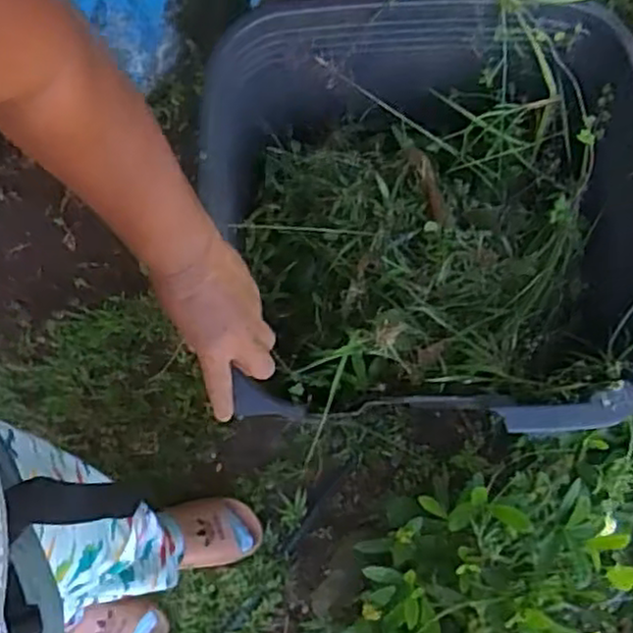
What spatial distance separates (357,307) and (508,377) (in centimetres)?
19.2

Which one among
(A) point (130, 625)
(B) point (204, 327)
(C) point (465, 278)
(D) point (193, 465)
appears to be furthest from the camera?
(D) point (193, 465)

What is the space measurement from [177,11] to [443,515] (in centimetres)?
88.7

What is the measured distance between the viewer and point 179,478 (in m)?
1.194

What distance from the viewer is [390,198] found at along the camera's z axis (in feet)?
2.629

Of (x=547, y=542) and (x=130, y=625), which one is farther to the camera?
(x=130, y=625)

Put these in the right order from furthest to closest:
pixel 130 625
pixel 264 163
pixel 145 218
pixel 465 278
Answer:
pixel 130 625 → pixel 264 163 → pixel 465 278 → pixel 145 218

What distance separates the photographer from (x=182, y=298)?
0.527m

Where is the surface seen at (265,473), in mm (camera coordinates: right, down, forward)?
(-87, 268, 1204)

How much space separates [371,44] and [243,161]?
176 millimetres

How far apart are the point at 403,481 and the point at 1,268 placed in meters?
0.812

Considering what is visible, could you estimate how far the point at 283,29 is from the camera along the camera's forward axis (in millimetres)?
694

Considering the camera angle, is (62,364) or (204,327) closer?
(204,327)

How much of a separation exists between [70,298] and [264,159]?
23.96 inches

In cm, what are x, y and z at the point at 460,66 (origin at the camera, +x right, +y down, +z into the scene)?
(15.1, -26.2, 75.2)

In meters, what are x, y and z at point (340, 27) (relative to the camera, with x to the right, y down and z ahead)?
(0.023, -0.284, 0.703)

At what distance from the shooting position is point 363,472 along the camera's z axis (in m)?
1.217

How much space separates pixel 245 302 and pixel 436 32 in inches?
14.19

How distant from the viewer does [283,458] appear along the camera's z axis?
47.94 inches

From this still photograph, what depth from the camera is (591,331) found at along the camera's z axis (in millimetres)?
747

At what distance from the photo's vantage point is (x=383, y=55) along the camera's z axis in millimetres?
740

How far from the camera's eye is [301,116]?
84.4cm

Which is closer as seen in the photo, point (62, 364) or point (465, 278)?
point (465, 278)
